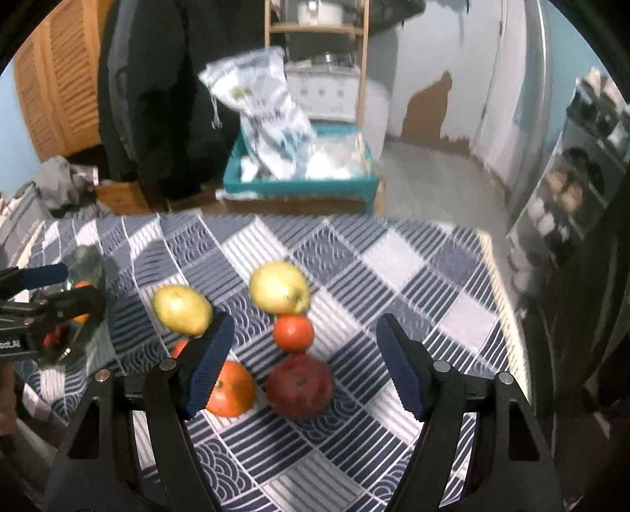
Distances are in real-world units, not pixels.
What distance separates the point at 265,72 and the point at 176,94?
235mm

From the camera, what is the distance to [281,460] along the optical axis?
0.588ft

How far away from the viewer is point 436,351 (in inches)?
10.16

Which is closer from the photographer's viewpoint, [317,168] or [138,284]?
[138,284]

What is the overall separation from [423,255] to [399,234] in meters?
0.049

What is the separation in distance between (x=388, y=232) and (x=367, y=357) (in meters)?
0.190

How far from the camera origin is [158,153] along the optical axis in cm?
53.7

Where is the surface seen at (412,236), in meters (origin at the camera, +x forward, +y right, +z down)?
(0.355, 0.168, -0.028)

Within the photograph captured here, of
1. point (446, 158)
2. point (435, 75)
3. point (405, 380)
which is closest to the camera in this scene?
point (405, 380)

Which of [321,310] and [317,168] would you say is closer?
[321,310]

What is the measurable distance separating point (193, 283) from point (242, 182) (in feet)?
0.859

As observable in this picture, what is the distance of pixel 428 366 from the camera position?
0.073 metres

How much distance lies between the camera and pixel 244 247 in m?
0.355

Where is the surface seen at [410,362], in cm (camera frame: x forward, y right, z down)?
(7.6, 3.8, 3.9)

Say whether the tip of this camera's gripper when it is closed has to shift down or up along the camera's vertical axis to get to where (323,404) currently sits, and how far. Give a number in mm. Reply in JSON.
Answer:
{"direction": "down", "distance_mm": 104}

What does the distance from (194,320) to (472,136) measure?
1.924 meters

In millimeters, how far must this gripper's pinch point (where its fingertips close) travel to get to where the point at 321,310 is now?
183

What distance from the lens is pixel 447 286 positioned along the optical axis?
1.026ft

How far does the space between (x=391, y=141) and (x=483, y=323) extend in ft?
4.961

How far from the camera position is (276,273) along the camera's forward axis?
0.270m

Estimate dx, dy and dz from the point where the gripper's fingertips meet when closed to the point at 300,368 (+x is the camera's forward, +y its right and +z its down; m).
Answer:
(0.082, -0.005, 0.070)

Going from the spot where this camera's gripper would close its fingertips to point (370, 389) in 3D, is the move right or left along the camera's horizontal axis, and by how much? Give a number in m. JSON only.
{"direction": "right", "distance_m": 0.075}

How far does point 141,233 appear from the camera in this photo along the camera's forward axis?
0.361 m

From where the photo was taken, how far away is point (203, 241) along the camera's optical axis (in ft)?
1.179

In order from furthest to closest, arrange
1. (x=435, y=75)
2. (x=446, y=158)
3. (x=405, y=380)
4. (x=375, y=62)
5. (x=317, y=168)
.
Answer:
(x=446, y=158)
(x=435, y=75)
(x=375, y=62)
(x=317, y=168)
(x=405, y=380)

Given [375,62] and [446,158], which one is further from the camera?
[446,158]

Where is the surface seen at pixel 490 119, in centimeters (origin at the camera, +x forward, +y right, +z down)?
(108.9, 125.7, -92.0)
